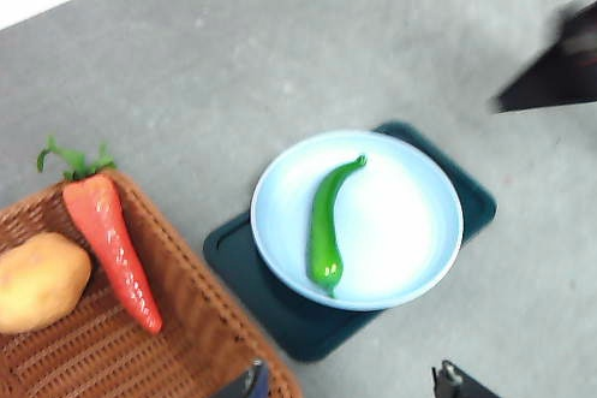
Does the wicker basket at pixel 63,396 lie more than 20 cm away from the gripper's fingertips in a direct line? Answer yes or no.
Yes
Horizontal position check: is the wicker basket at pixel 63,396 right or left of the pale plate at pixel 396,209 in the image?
left
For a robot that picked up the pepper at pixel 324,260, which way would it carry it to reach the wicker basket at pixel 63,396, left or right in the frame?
left
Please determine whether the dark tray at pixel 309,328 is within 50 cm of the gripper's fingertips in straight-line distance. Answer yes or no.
Yes
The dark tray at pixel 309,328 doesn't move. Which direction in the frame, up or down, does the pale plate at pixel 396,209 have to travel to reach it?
down
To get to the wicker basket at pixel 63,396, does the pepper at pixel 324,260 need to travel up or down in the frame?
down
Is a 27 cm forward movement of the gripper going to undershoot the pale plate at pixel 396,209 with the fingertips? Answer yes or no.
Yes
